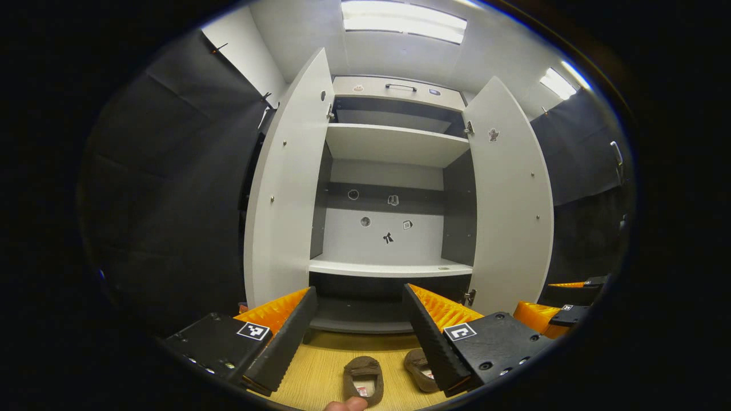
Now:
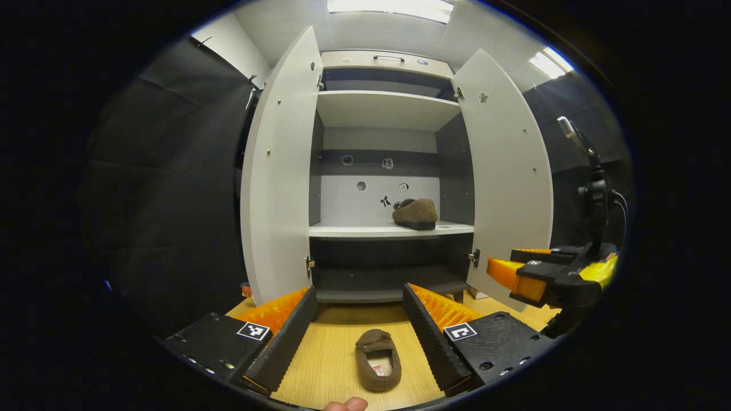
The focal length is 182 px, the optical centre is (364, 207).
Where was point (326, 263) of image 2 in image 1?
[325, 292]
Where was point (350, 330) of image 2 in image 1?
[341, 354]
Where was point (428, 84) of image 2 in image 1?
[439, 117]
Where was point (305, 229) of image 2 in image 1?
[306, 262]
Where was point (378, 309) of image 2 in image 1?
[371, 340]
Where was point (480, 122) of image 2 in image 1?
[487, 162]
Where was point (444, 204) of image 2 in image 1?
[446, 242]
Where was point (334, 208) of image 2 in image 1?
[337, 243]
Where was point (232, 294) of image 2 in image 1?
[229, 309]
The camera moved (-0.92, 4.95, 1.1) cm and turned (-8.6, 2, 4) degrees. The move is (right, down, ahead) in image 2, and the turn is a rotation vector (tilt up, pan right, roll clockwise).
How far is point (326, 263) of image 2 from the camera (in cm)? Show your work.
Match in image 1: (325, 292)
Lens distortion: too large to triangulate
Depth by eye ≈ 69.2 cm
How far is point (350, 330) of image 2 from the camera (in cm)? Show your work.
Match in image 1: (341, 354)
Lens distortion: too large to triangulate
Depth by eye ≈ 41.2 cm
